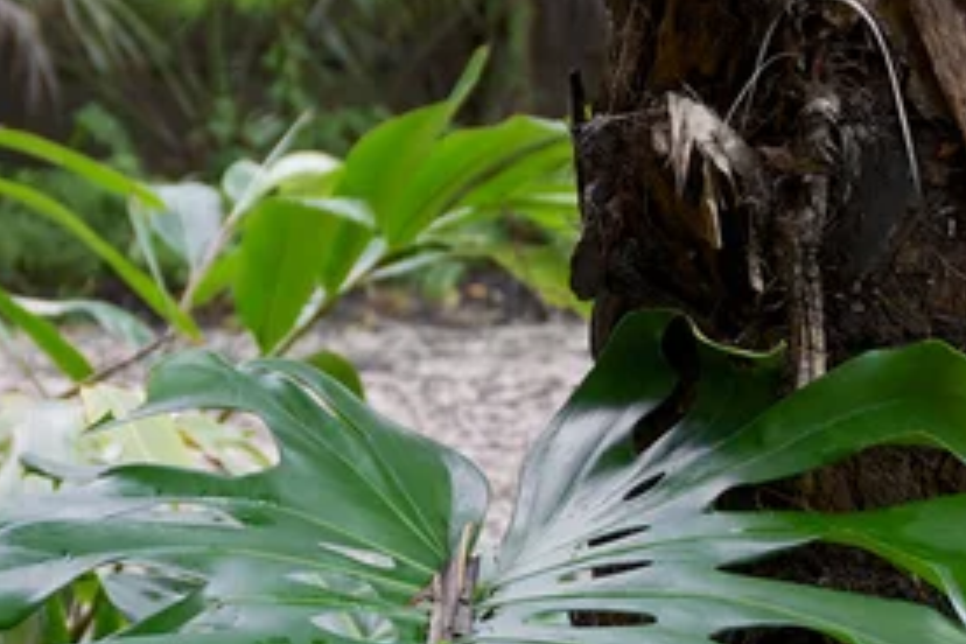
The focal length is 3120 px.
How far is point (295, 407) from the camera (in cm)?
160.3
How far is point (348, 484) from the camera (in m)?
1.58
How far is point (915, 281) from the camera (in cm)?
147.7
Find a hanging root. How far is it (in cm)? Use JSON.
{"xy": [810, 239], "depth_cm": 145.6}
